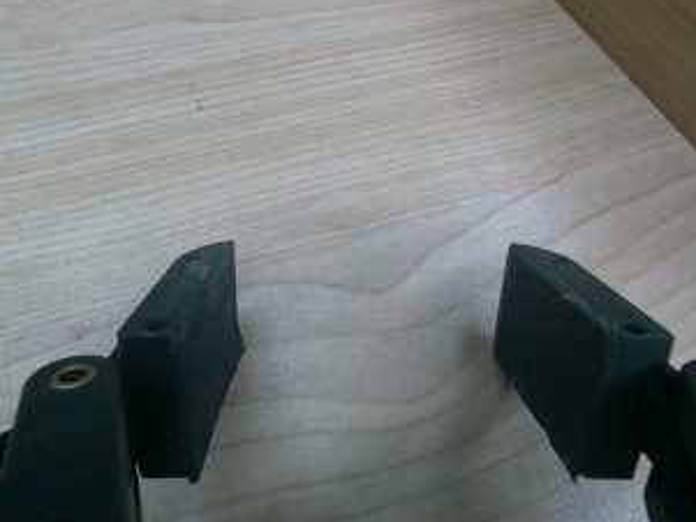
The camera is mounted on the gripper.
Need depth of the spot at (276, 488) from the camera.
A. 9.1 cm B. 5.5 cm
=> A
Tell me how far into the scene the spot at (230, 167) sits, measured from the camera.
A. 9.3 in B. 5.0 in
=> B
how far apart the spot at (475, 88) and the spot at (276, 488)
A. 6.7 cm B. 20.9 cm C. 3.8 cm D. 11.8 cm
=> D
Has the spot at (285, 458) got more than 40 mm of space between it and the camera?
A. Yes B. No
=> A
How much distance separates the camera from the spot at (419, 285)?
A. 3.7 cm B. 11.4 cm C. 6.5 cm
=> B
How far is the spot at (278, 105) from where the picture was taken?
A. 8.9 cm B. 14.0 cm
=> B
